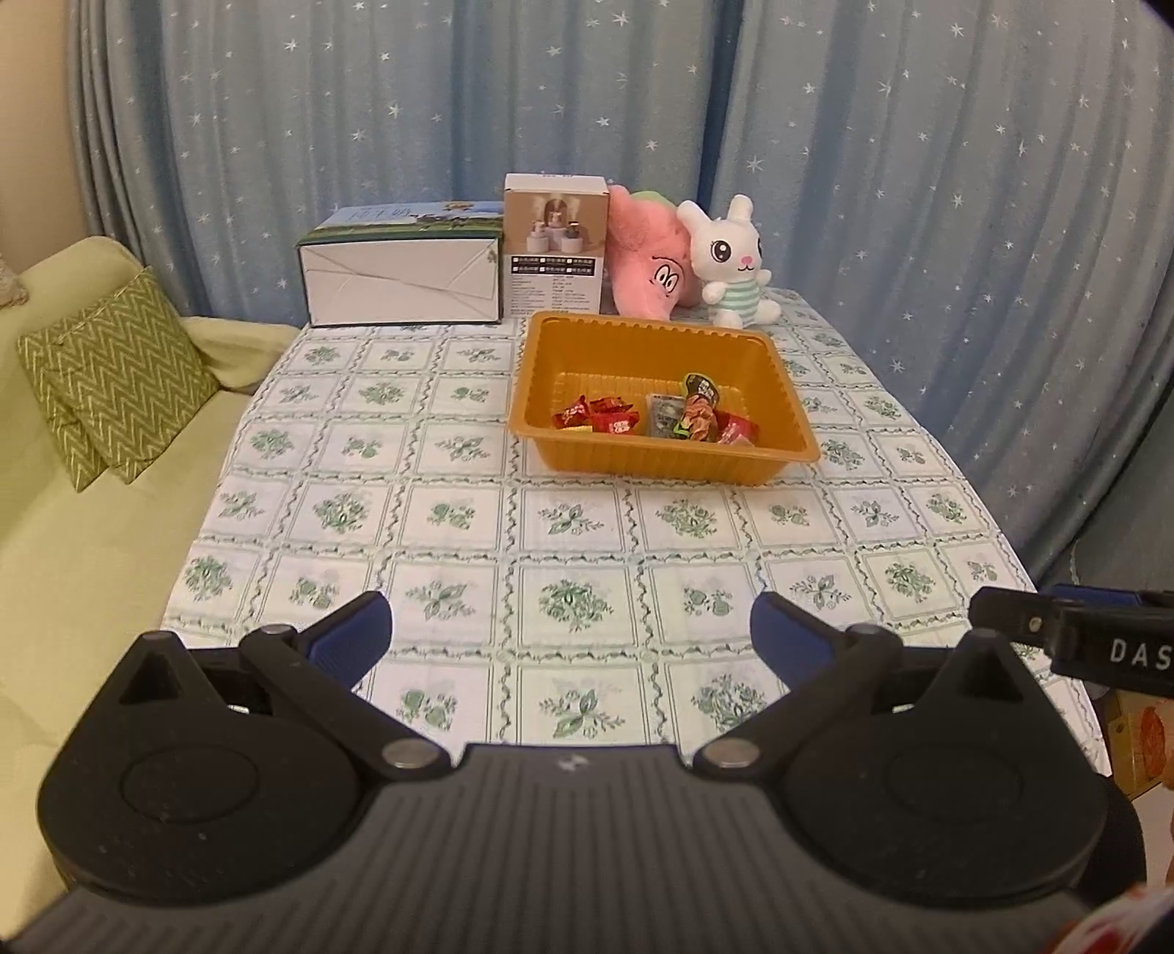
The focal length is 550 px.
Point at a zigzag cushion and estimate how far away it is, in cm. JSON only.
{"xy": [128, 369], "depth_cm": 87.4}
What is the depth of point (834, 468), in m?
0.524
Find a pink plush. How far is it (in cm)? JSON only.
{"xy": [650, 269], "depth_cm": 69.1}
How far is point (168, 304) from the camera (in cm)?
101.3
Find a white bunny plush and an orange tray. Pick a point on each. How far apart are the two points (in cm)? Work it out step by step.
White bunny plush: at (723, 246), depth ~ 65.3 cm
Orange tray: at (572, 356), depth ~ 60.2 cm
Gap in the image plane ~ 25.4 cm
Depth gap = 65.3 - 60.2 = 5.1 cm
Straight-line distance = sqrt(gap in the image plane**2 + depth gap**2) = sqrt(25.4**2 + 5.1**2) = 25.9 cm
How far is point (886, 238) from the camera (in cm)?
82.6
